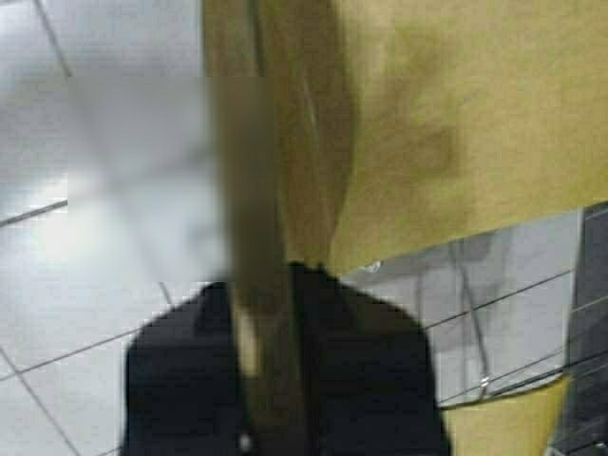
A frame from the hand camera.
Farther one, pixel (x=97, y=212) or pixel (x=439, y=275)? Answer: Pixel (x=439, y=275)
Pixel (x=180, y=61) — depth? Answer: Around 752 millimeters
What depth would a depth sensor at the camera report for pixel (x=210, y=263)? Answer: Around 916 millimeters
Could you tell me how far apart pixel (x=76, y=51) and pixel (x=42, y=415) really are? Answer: Around 584 millimeters
